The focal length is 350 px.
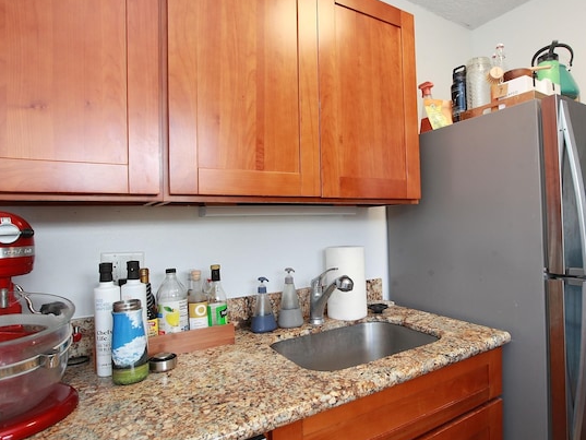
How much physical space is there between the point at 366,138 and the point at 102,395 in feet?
3.66

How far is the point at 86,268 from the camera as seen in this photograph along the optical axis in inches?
44.3

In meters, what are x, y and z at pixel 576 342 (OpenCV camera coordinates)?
(0.93, 0.40, 1.13)

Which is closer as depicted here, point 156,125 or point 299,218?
point 156,125

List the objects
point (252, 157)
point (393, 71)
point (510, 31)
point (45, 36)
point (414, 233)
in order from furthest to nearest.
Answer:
point (510, 31), point (414, 233), point (393, 71), point (252, 157), point (45, 36)

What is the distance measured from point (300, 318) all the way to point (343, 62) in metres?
0.96

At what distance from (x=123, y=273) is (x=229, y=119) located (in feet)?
2.00

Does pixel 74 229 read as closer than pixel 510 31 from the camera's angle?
Yes

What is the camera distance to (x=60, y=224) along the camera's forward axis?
110 cm

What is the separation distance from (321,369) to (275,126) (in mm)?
910

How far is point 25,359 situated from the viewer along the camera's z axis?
0.71 metres

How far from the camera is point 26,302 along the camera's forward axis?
884mm

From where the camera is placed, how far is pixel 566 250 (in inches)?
44.2

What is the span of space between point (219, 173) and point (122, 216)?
429 millimetres

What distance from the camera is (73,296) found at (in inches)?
43.4

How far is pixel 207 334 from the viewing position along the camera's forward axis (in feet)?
3.76

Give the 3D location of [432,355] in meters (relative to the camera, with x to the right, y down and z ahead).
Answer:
(0.42, 0.41, 1.04)

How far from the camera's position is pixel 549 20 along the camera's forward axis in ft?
6.25

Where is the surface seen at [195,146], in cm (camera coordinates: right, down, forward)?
(-27, -20, 98)

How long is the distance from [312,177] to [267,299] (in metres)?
0.51

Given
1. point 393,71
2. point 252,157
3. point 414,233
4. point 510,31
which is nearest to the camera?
point 252,157

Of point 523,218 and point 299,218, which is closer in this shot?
point 523,218

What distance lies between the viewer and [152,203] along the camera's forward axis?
108 cm
